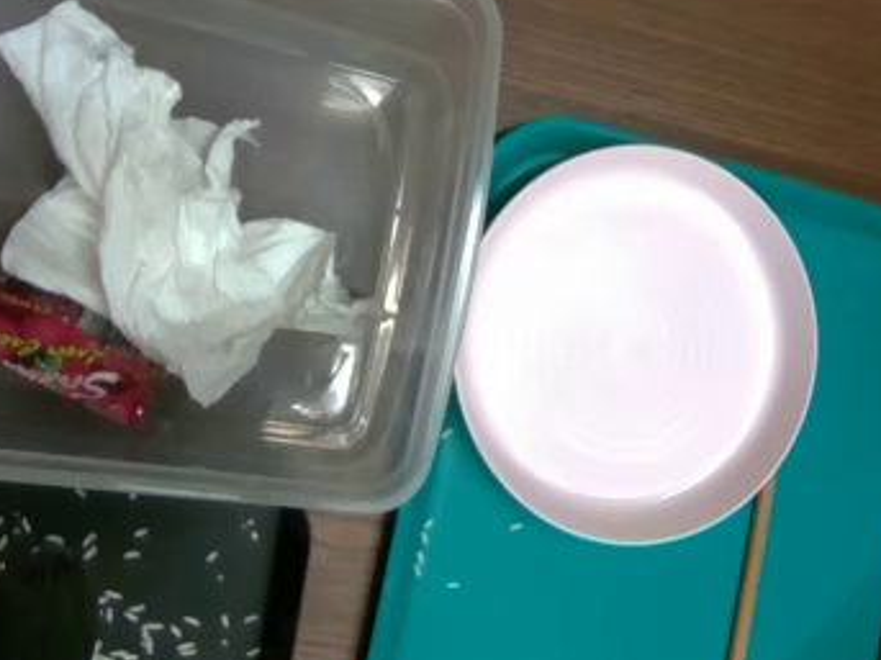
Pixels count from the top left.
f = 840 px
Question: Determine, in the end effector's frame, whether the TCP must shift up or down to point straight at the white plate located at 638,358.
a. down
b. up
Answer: a.

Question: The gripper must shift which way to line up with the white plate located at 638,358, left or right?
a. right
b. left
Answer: a.

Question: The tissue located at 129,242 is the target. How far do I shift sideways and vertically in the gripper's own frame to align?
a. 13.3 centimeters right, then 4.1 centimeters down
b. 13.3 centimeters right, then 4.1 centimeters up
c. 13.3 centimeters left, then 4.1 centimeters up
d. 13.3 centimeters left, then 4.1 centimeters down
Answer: d.

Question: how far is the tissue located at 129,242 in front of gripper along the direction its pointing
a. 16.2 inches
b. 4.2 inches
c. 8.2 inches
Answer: c.

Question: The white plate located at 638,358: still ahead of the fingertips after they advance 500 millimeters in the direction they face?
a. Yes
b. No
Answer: b.

